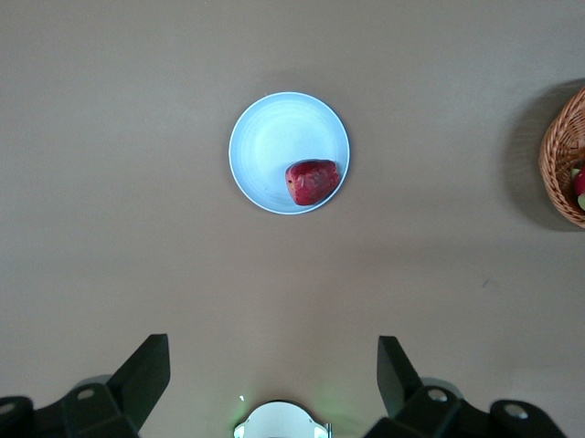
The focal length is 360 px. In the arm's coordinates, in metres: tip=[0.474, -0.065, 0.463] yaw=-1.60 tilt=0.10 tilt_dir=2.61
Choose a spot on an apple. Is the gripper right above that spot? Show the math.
Apple: at (313, 181)
Going straight down, the gripper lands at: (301, 214)
Error right in the picture ≈ 0.019 m
Error up in the picture ≈ 0.057 m
Picture right, in the arm's axes = (cos(yaw), sin(yaw)) = (cos(-1.60), sin(-1.60)) = (-0.029, -1.000)
Picture up, in the arm's axes = (-sin(yaw), cos(yaw)) = (1.000, -0.029)
Move = error right × picture right + error up × picture up = 0.019 × (-0.029, -1.000) + 0.057 × (1.000, -0.029) = (0.056, -0.021) m
Target = tip + move = (0.474, -0.065) + (0.056, -0.021) = (0.530, -0.086) m
Length of the move = √(0.056² + (-0.021)²) = 0.060 m
Lined up (within 0.02 m)? 0.060 ≥ 0.02, so no
